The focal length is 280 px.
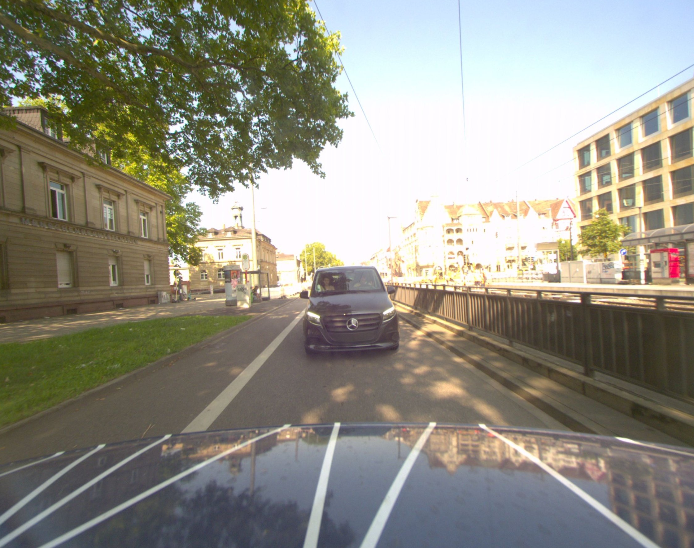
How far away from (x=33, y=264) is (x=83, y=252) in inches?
116

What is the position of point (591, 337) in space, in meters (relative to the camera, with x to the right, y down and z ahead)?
(2.63, 0.69, 3.11)

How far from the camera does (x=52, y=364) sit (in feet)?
18.7

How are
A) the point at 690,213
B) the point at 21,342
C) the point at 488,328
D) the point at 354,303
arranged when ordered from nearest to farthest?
the point at 488,328, the point at 354,303, the point at 21,342, the point at 690,213

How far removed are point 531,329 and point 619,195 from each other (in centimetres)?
4709

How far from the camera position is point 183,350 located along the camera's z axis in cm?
670

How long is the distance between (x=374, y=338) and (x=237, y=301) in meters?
13.9

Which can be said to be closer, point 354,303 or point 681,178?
point 354,303

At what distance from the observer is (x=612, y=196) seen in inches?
1491

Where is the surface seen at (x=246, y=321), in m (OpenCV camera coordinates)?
(-4.20, 1.97, 11.46)

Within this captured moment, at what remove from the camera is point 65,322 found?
13.1m

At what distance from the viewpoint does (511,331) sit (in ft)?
15.1

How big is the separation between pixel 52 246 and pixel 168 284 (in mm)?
10262

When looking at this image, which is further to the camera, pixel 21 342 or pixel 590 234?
pixel 590 234

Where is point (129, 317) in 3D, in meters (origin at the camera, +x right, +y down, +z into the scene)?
(-11.76, 2.35, 14.72)

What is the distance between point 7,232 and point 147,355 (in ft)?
44.5

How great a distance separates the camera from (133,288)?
2050 centimetres

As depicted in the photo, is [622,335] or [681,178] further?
[681,178]

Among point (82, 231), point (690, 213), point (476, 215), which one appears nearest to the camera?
point (82, 231)

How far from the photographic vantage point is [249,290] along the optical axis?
17.4 meters

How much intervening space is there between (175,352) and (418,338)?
237 inches

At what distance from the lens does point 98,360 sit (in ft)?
19.7

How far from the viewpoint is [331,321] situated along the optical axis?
562 centimetres
